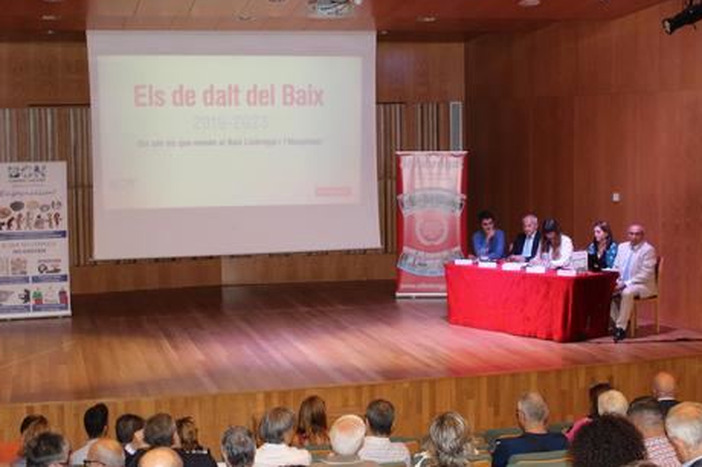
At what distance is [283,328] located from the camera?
11236mm

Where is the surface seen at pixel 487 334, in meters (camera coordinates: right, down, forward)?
(1.30, 0.96, 10.62)

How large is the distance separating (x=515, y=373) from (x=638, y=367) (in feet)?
3.70

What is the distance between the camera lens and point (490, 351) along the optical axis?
9787mm

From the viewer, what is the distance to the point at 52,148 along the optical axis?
13959mm

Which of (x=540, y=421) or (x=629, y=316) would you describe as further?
(x=629, y=316)

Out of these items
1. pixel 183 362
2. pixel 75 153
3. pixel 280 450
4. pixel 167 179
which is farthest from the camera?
pixel 75 153

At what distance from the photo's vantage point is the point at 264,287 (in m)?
14.4

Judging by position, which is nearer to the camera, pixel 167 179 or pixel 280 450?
pixel 280 450

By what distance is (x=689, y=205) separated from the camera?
10.5 meters

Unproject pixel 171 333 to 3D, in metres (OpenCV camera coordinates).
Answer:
(-1.78, 0.99, 11.00)

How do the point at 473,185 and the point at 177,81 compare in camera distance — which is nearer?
the point at 177,81

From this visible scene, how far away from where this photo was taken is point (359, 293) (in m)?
13.7

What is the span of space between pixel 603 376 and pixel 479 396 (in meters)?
1.09

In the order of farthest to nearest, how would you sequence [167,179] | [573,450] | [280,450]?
[167,179] > [280,450] > [573,450]

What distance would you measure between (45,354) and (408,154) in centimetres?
470

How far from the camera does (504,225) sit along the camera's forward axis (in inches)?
563

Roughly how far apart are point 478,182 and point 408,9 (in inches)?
187

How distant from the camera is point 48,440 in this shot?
4.69 m

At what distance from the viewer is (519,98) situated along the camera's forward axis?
1369cm

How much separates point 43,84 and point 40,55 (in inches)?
14.6

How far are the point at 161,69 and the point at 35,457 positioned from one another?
6915 mm

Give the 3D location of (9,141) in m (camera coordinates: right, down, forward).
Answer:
(-4.26, -1.15, 13.75)
